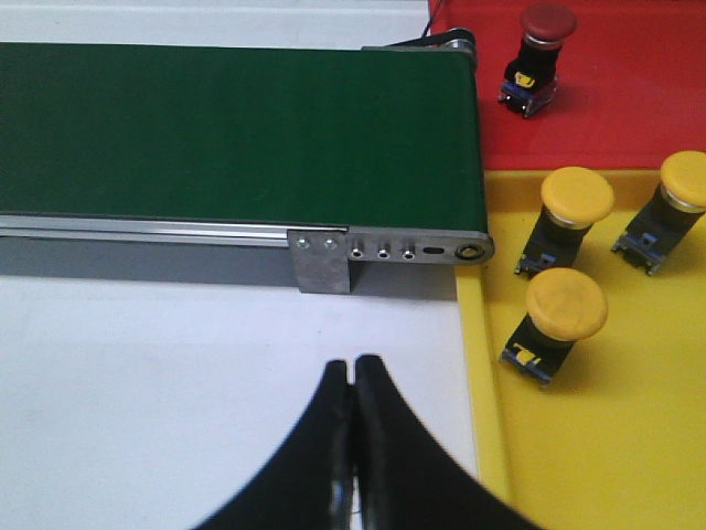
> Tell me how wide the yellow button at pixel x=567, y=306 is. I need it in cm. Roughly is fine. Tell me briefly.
Approximately 4 centimeters.
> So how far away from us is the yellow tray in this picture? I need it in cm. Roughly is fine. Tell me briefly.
Close to 30 centimeters.
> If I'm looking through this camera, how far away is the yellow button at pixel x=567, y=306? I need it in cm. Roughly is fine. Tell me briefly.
Close to 26 centimeters.
